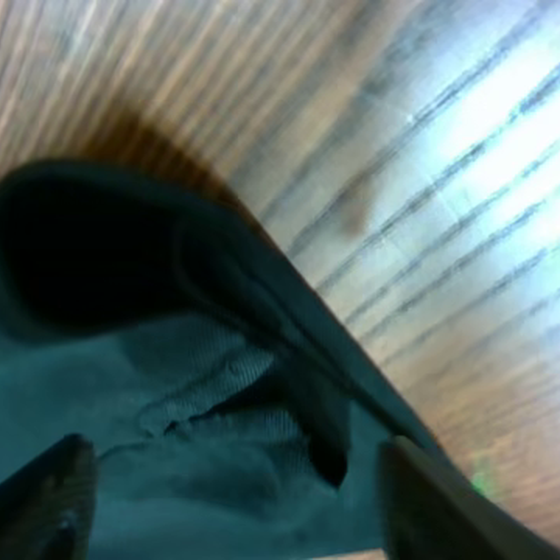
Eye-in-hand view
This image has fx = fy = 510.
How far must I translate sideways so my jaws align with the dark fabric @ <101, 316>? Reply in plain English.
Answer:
In the left-right direction, the dark fabric @ <101, 316> is displaced from the claw by 3cm left.
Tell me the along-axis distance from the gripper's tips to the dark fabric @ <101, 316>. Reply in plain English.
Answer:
The approach depth from the fingertips to the dark fabric @ <101, 316> is about 3cm.
